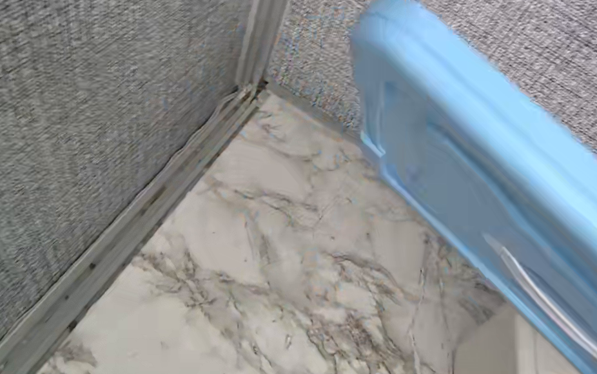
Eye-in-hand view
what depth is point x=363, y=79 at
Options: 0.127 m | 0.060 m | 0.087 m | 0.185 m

0.185 m

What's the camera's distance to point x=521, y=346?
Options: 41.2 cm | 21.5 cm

41.2 cm

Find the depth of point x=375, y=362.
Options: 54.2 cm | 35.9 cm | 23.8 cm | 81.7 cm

54.2 cm

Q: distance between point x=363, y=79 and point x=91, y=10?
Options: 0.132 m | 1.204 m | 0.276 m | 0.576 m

0.276 m

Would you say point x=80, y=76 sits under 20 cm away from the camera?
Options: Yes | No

No

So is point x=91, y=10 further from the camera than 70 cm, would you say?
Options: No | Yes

No

